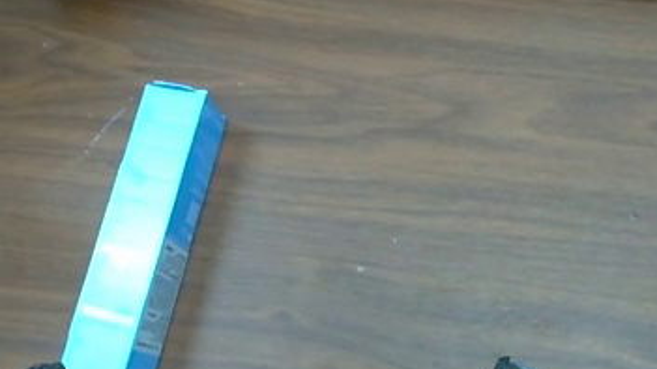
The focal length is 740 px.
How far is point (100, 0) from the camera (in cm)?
41.6
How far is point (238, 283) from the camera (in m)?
0.37
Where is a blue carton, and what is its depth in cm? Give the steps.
Location: (158, 197)
Endpoints: (97, 240), (184, 264)
Span in the image = sqrt((184 - 97)^2 + (264 - 240)^2) = 90 px
Actual span ≈ 4.3 cm
Distance from the camera = focal length * actual span / span in the image = 740 * 4.3 / 90 = 35.4 cm
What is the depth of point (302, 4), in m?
0.39
